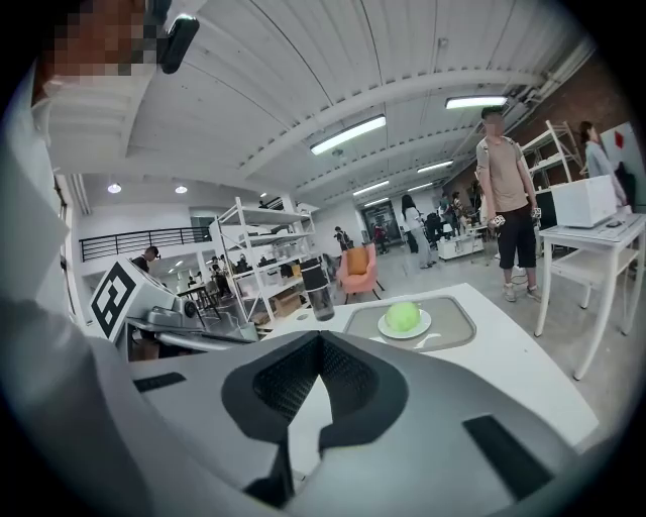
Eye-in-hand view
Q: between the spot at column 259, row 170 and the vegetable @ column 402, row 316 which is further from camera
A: The spot at column 259, row 170.
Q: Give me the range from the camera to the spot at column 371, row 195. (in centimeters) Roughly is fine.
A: 510 cm.
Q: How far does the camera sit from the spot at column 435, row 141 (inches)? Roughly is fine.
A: 101 in.
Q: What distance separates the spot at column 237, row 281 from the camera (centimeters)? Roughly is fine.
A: 203 cm.
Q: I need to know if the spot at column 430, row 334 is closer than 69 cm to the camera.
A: Yes.
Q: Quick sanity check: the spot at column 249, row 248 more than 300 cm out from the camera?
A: No.
